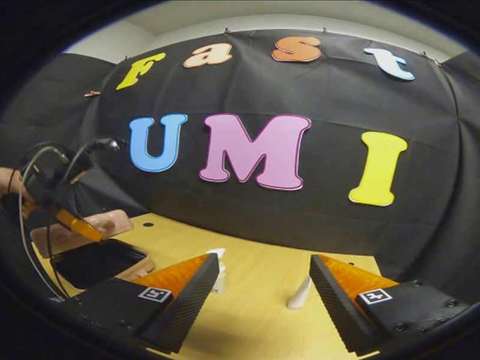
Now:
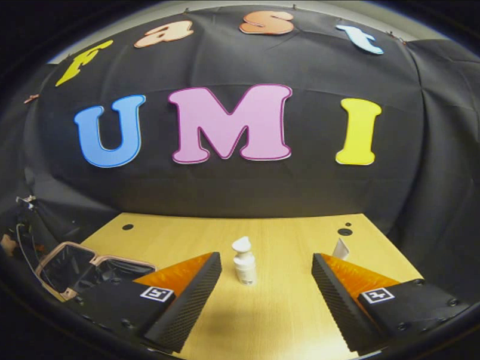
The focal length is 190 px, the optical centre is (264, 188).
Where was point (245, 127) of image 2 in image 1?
[263, 155]
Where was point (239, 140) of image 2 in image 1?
[256, 166]
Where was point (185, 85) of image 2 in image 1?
[219, 110]
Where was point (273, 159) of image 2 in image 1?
[284, 189]
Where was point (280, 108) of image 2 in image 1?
[297, 140]
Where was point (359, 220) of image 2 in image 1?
[366, 261]
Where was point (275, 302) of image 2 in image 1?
[232, 317]
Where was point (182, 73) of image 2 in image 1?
[218, 98]
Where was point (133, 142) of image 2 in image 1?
[171, 154]
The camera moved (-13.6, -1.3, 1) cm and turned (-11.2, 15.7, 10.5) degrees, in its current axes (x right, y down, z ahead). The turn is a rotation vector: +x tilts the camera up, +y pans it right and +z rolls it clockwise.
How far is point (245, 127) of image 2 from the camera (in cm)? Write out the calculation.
Same point in image 1: (263, 155)
Lens distortion: too large to triangulate
Depth by eye: about 53.0 cm
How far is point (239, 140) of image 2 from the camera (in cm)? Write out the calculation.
Same point in image 1: (256, 166)
Lens distortion: too large to triangulate
Depth by eye: about 54.5 cm
